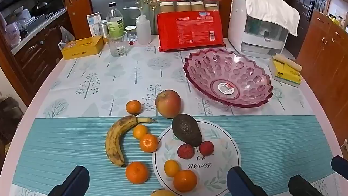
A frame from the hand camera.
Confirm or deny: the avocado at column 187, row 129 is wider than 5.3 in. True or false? False
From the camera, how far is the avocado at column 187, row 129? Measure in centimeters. It's roughly 35.0 cm from the lens.
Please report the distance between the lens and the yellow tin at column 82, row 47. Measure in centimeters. Roughly 62.2 cm.
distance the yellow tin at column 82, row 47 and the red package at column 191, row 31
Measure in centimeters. Straight line: 46.1 cm.
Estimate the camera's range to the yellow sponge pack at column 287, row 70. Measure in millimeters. The camera is 474 mm from the yellow sponge pack at column 287, row 70.
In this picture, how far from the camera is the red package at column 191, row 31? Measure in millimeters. About 569 mm from the camera.
